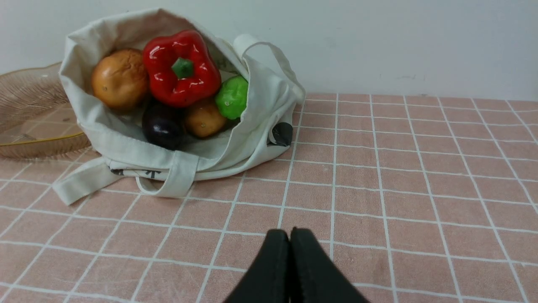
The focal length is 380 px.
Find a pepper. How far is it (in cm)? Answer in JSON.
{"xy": [181, 67], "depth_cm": 40.0}
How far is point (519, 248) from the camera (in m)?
0.339
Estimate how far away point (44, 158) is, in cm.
44.0
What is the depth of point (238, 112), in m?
0.436
